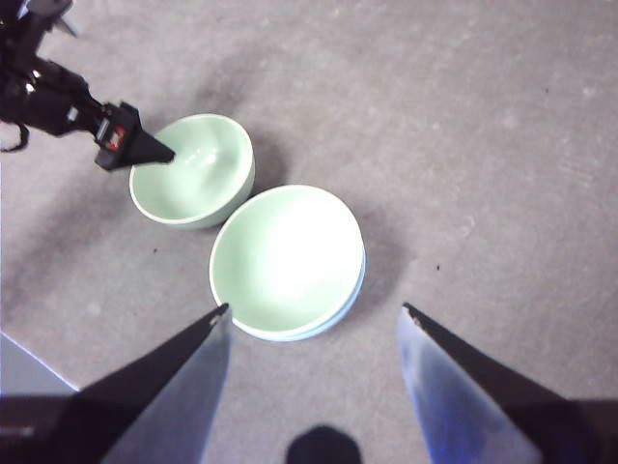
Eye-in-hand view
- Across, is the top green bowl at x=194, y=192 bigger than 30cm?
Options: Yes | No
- No
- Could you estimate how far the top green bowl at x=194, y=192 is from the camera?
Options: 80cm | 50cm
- 50cm
